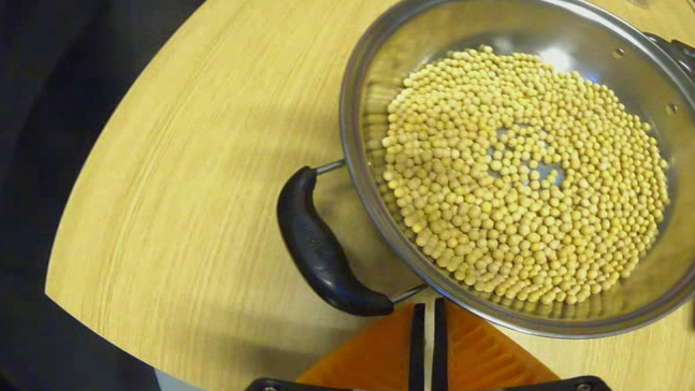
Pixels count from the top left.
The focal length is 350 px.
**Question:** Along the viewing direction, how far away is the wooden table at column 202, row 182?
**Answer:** 21.9 centimetres.

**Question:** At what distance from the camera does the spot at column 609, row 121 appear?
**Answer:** 20.2 centimetres.

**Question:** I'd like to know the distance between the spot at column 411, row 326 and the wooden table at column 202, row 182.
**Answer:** 16.8 centimetres.

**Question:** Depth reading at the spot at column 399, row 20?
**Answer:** 18.0 centimetres.

